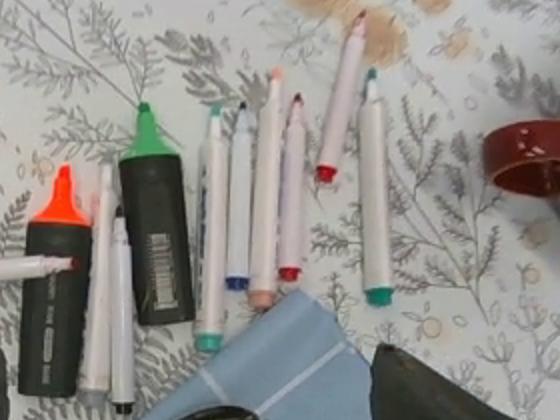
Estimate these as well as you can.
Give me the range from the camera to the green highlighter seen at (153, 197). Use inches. Depth: 13.3in.
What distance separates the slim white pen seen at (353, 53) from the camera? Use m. The camera is 0.367m from the slim white pen seen at (353, 53).
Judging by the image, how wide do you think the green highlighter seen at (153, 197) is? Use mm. Just about 26mm.
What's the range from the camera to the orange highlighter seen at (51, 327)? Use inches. Somewhere near 12.8in.
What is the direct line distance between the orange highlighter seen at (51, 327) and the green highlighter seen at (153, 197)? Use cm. Around 7.0cm.
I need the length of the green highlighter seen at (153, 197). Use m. close to 0.099m
